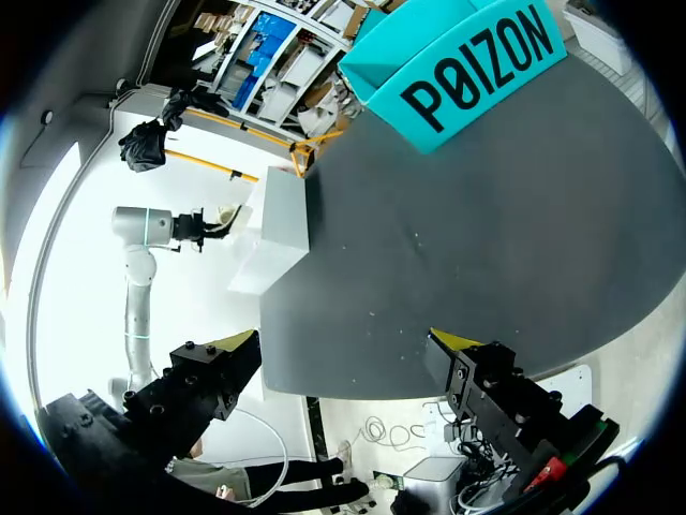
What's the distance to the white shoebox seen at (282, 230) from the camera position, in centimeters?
That's 57.8 centimeters.
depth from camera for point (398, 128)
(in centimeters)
I'd say 30.3 centimeters.
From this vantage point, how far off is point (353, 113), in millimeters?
Close to 1658 millimeters.
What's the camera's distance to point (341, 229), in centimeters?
Maybe 51.4 centimeters.
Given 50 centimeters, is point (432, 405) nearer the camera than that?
No
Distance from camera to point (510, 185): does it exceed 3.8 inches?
Yes
